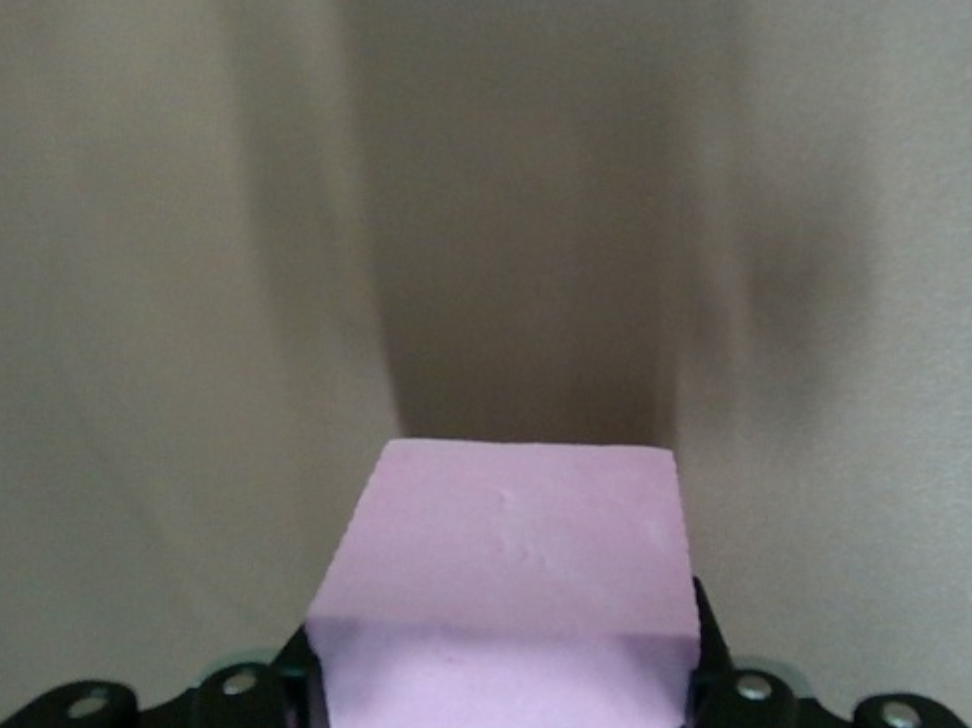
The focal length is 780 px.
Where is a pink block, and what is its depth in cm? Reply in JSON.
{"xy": [503, 619], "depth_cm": 12.5}
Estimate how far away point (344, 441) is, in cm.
21.8
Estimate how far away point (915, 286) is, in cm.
15.6
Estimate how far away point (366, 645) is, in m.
0.126
